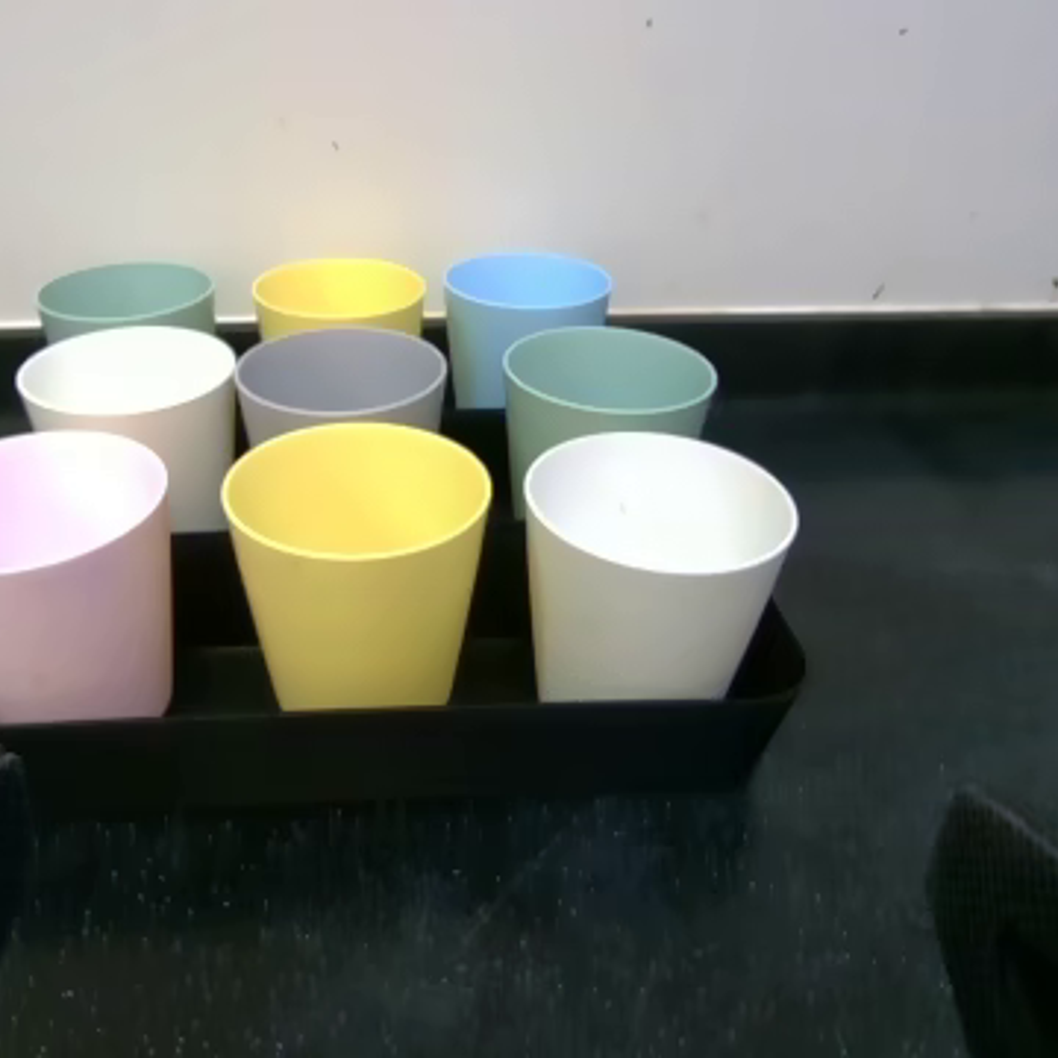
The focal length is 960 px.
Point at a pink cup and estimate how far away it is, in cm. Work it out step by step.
Position in the image: (24, 530)
Edge pixels: (23, 436), (28, 721)
Apparent span = sqrt((28 - 23)^2 + (721 - 436)^2) = 285 px
Physical span ≈ 8.8 cm
Distance = focal length * physical span / apparent span = 960 * 8.8 / 285 = 29.6 cm
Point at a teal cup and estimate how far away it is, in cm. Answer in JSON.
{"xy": [601, 380], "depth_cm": 36.1}
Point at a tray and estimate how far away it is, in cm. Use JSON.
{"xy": [227, 750], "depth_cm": 26.3}
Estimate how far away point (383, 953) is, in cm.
24.0
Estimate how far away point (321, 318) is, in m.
0.367
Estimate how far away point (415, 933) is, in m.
0.245
